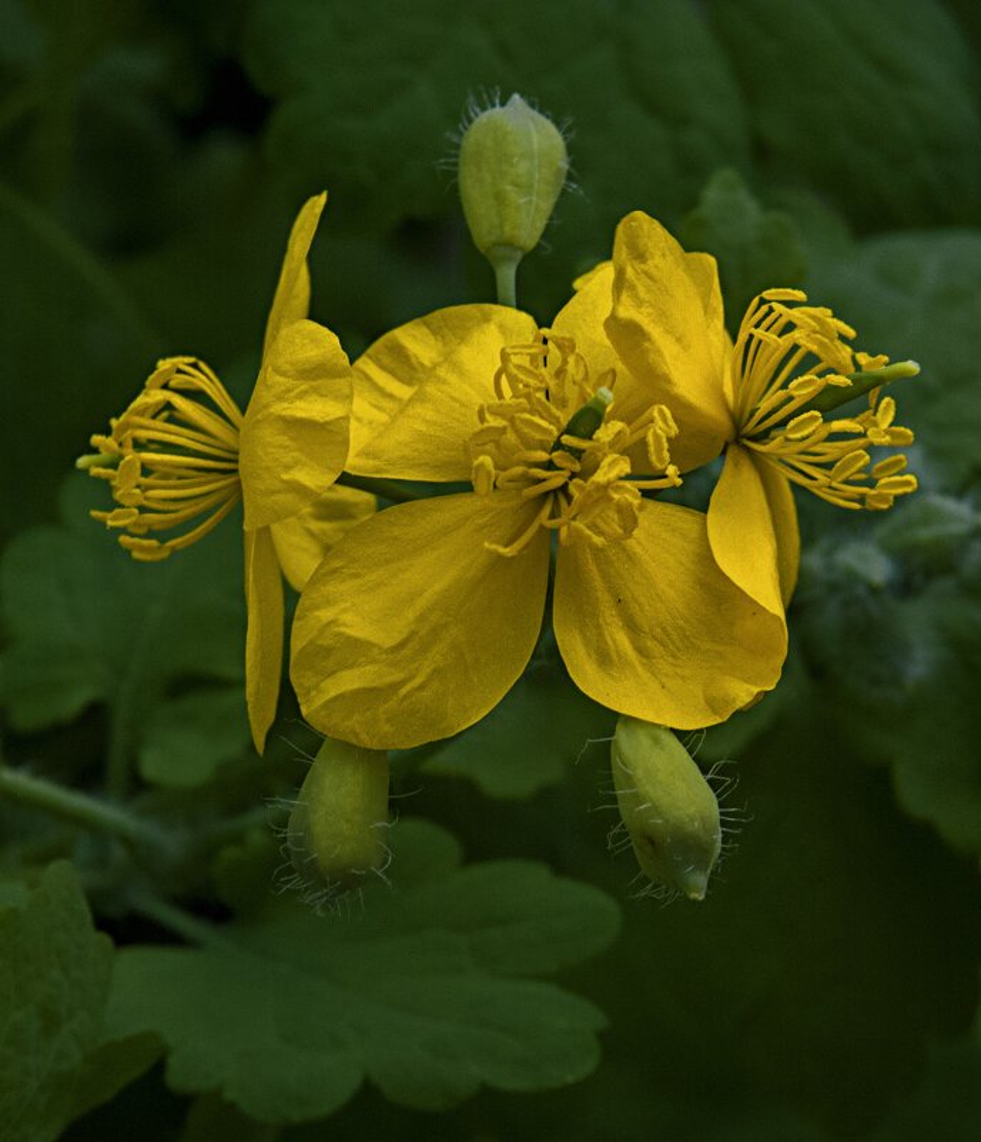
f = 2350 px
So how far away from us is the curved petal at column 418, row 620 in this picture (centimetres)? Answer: 9.2 cm
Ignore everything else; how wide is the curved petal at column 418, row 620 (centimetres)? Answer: 0.9 cm
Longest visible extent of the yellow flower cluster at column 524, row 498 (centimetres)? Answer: 3.2 cm
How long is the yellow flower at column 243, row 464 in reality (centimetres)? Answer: 2.2 cm
